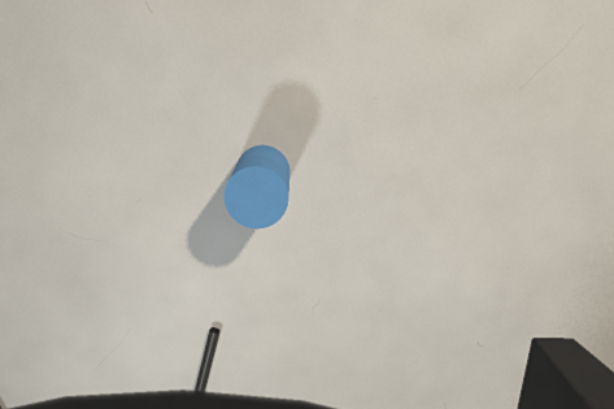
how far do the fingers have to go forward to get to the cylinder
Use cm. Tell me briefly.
9.8 cm.

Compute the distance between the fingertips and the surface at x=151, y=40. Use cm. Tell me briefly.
The fingertips are 15.7 cm from the surface at x=151, y=40.

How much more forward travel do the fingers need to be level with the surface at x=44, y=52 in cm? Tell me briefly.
13.7 cm along the approach axis.

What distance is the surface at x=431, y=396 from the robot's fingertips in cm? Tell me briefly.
I'd put it at 19.0 cm.

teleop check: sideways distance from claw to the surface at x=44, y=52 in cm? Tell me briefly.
Maybe 9.1 cm left.

